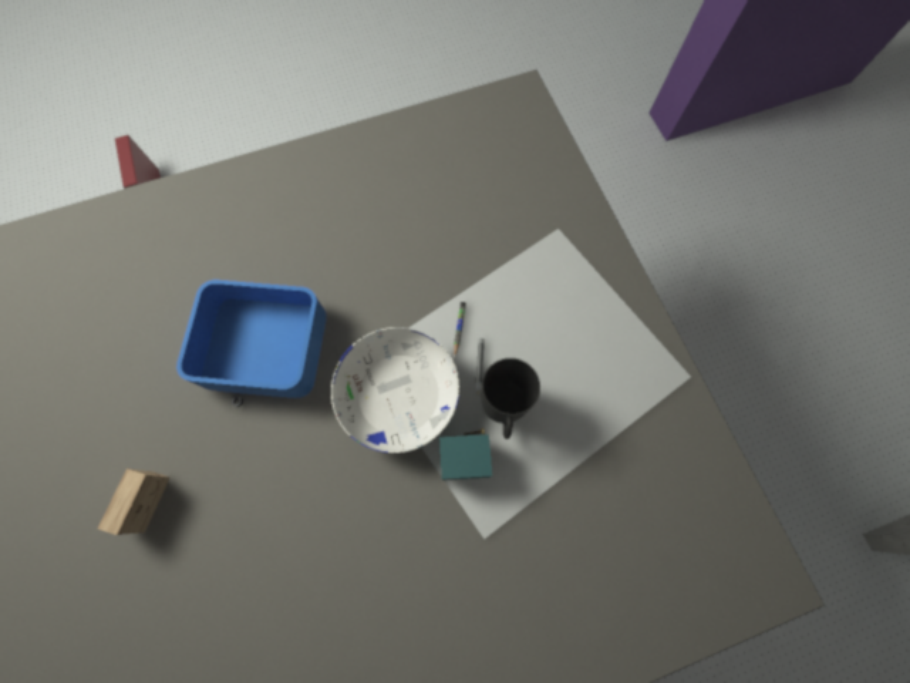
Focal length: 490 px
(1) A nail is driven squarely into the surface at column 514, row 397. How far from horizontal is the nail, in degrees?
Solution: ~90 degrees.
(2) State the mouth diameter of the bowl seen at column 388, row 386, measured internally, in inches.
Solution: ~8 inches.
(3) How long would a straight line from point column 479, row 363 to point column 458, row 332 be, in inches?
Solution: ~3 inches.
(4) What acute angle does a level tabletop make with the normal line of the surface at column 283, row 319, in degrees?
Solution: ~90 degrees.
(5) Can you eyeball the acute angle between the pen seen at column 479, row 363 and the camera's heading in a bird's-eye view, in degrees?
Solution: ~5 degrees.
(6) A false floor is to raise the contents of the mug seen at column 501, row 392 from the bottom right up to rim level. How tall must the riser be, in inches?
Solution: ~5 inches.
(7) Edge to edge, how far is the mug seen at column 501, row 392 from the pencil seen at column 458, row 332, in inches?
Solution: ~3 inches.
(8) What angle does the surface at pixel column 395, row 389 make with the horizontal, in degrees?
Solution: ~0 degrees.
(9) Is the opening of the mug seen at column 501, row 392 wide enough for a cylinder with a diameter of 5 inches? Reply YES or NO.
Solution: NO.
